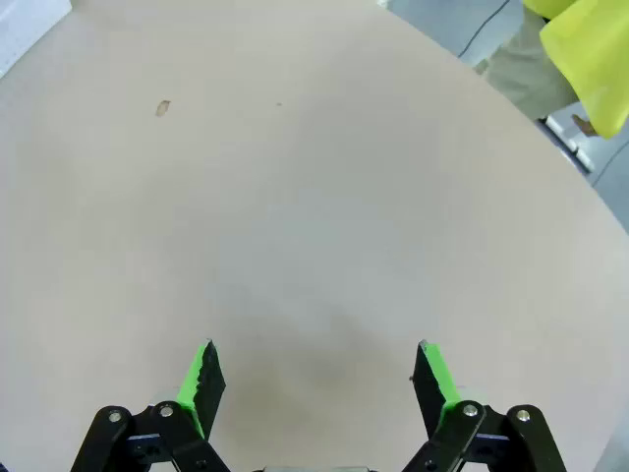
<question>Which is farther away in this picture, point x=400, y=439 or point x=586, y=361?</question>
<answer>Point x=586, y=361</answer>
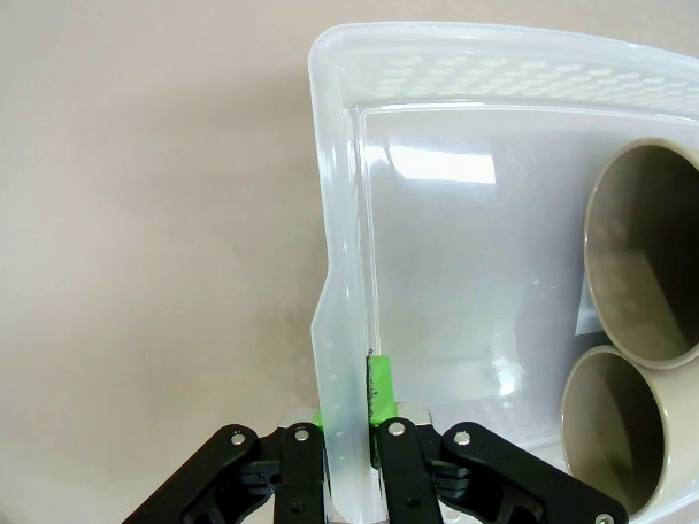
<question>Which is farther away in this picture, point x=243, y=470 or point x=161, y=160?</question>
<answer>Point x=161, y=160</answer>
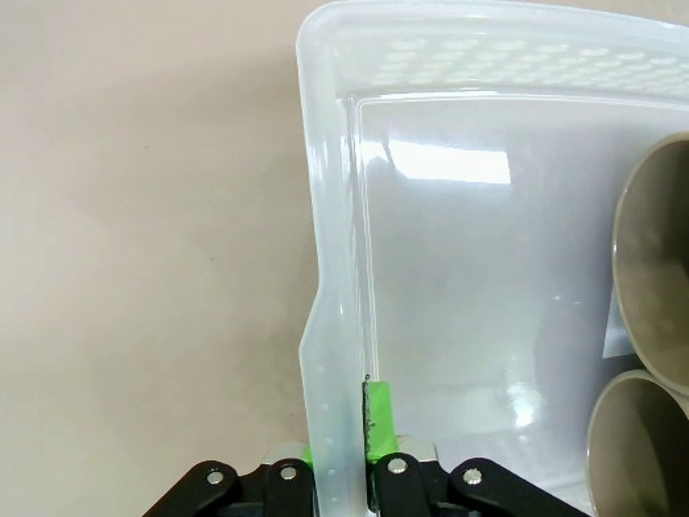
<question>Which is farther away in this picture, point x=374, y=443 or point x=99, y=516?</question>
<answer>Point x=99, y=516</answer>
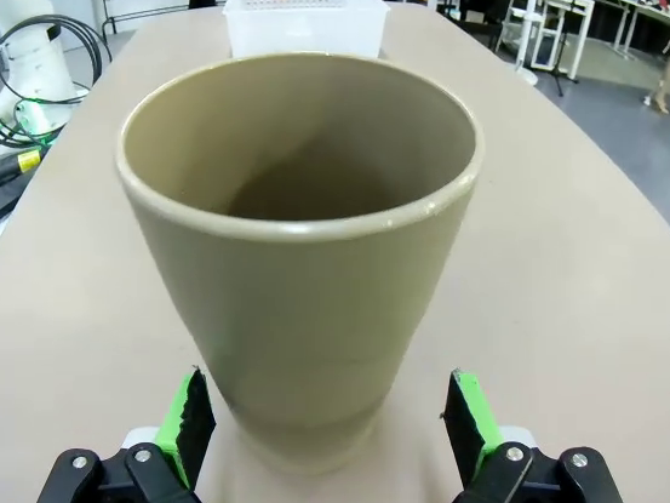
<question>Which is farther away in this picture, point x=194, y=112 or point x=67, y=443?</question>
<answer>Point x=67, y=443</answer>
